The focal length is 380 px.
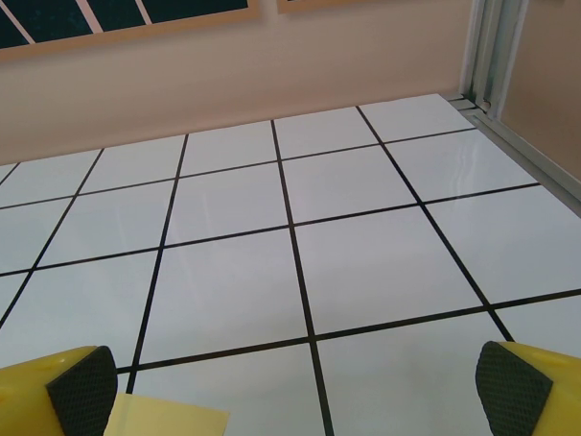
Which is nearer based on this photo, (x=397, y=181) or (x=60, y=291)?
(x=60, y=291)

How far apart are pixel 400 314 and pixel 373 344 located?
2.6 centimetres

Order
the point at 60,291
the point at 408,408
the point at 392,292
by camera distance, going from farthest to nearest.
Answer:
the point at 60,291 > the point at 392,292 > the point at 408,408

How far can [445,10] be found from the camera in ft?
1.395

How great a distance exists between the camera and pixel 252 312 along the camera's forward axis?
229mm

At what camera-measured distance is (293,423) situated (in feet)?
0.571

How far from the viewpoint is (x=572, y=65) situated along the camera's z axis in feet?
1.100

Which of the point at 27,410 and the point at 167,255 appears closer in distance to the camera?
the point at 27,410

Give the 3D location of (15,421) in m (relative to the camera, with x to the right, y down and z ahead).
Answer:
(-0.045, 0.033, 0.061)

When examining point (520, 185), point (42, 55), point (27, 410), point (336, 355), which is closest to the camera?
point (27, 410)

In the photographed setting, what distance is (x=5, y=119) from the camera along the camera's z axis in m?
0.447

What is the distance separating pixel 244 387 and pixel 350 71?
1.253 ft

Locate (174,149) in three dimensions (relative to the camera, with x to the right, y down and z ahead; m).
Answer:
(-0.128, -0.075, 0.416)

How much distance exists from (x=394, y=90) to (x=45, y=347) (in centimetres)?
43.8

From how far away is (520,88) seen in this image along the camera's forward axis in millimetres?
405

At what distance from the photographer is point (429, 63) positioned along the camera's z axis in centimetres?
45.8

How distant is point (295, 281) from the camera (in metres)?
0.243

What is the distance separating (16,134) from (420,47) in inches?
19.54

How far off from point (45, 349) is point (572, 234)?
1.118 ft

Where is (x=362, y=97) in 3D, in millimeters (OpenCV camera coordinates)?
(90, -149, 473)

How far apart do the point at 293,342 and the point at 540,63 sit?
36.8 cm

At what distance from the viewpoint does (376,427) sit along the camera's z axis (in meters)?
0.168

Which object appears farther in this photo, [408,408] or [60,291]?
[60,291]
